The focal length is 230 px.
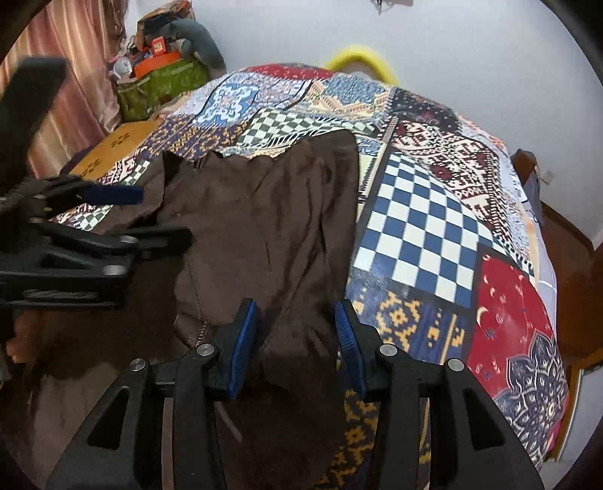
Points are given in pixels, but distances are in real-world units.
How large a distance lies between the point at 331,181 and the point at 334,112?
285 mm

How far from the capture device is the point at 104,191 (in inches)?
5.32

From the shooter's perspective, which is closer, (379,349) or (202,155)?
(379,349)

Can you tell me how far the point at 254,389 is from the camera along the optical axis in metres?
0.10

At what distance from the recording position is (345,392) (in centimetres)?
10.0

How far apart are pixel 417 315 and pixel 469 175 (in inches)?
10.52

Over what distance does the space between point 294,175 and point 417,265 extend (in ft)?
0.37

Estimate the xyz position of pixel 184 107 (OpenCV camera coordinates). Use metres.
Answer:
(-0.274, -0.351, 0.451)

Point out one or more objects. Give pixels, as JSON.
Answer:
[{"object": "pink curtain", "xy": [75, 56]}]

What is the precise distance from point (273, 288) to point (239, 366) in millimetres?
56

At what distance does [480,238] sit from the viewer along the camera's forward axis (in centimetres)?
13.1

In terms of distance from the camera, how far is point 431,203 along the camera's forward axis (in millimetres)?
152

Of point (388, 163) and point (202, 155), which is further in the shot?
point (202, 155)

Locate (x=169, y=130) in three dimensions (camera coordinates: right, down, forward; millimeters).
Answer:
(-272, -257, 404)

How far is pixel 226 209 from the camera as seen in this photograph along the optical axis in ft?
0.57

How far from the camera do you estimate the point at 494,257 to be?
0.401ft

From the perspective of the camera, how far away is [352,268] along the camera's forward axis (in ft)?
0.45

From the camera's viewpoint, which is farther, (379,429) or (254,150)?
(254,150)
